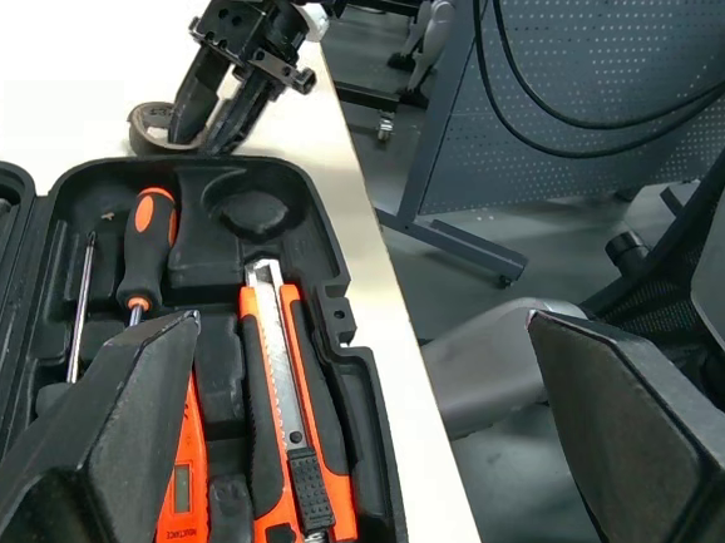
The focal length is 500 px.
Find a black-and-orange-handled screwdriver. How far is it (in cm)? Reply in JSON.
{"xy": [151, 232], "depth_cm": 24.3}
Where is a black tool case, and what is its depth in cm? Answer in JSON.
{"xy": [247, 210], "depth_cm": 27.2}
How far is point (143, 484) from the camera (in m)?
0.073
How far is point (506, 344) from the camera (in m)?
0.411
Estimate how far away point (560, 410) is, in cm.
9.0
